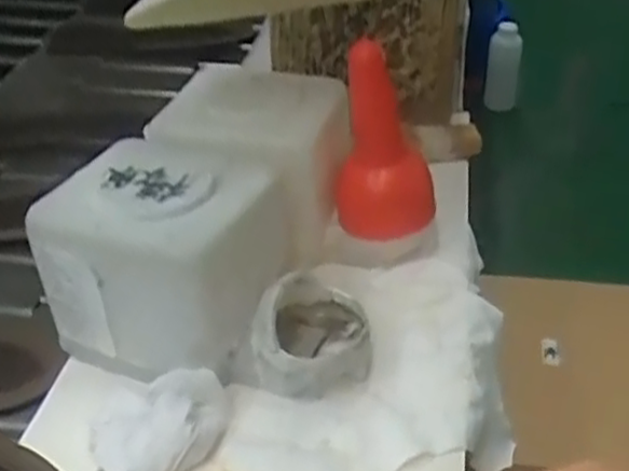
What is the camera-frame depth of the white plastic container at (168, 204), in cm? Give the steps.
Edges: (59, 341), (348, 106)
True span parallel to the image plane ≈ 24.8 cm
Span in pixels = √((348 − 59)² + (341 − 106)²) = 372 px
Focal length ≈ 780 px
Depth = focal length × true span / span in pixels = 780 × 24.8 / 372 = 52.0 cm
